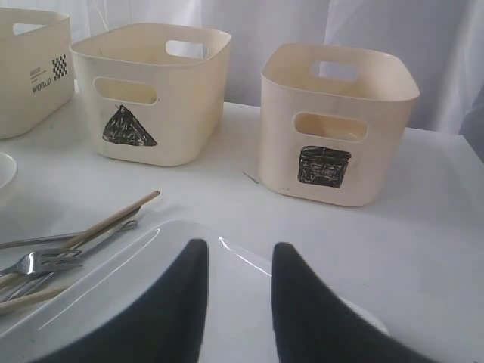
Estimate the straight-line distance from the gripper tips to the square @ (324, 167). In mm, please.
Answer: 297
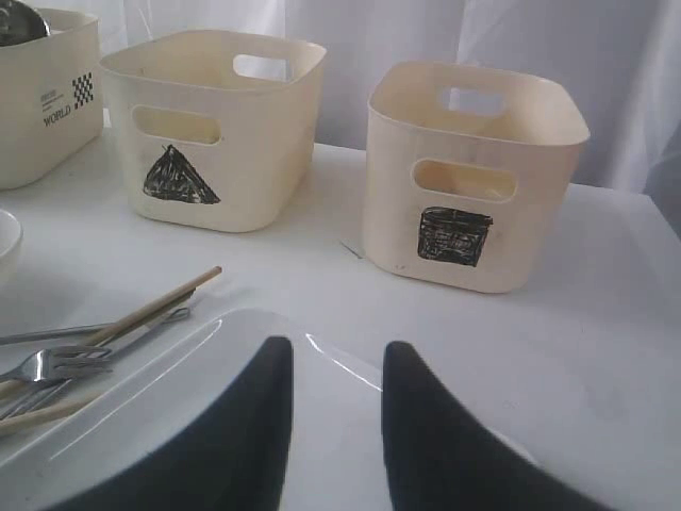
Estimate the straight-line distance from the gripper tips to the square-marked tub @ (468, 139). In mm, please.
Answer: 263
